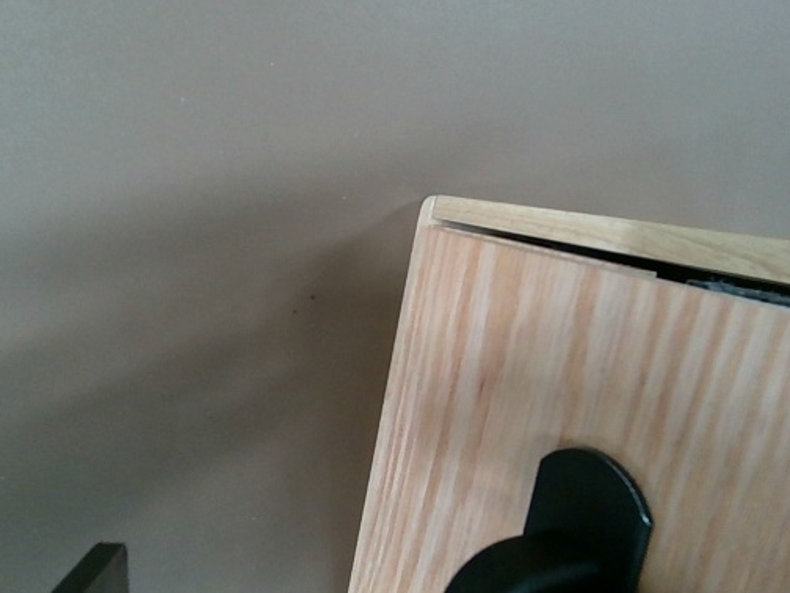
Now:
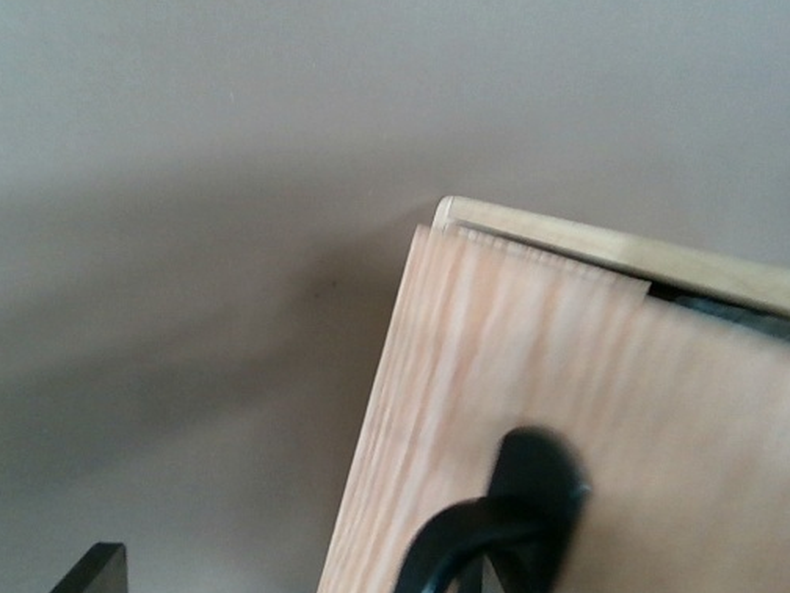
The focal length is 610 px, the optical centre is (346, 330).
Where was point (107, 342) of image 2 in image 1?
[71, 379]
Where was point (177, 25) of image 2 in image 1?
[120, 32]
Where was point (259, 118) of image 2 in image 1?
[218, 126]
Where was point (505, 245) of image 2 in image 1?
[495, 243]
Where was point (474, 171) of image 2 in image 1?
[458, 168]
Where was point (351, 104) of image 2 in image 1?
[319, 104]
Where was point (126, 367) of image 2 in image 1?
[94, 404]
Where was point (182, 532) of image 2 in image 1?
[171, 576]
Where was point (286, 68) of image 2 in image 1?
[243, 70]
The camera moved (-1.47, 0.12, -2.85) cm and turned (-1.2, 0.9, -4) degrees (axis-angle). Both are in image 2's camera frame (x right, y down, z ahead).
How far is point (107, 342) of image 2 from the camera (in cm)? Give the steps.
Match in image 1: (71, 379)
Lens distortion: small
With the camera's turn undone = (71, 379) rotated by (1.2, -0.9, 4) degrees = (57, 347)
Parallax in x = 57 − 107 = -50 px
Pixels from centre = 57 − 346 = -289 px
Depth = (focal length × move right − pixels from centre × move ahead) / parallax = (610 × (-1.47) − (-289) × (-2.85)) / (-50) = (-896.7 − 823.65) / (-50) = -1720.35 / (-50) = 34.4 cm
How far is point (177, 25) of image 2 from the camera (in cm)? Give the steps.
Match in image 1: (120, 32)
Lens distortion: small
With the camera's turn undone = (120, 32) rotated by (1.2, -0.9, 4) degrees = (129, -1)
Parallax in x = 129 − 177 = -48 px
Pixels from centre = 129 − 346 = -217 px
Depth = (focal length × move right − pixels from centre × move ahead) / parallax = (610 × (-1.47) − (-217) × (-2.85)) / (-48) = (-896.7 − 618.45) / (-48) = -1515.15 / (-48) = 31.6 cm
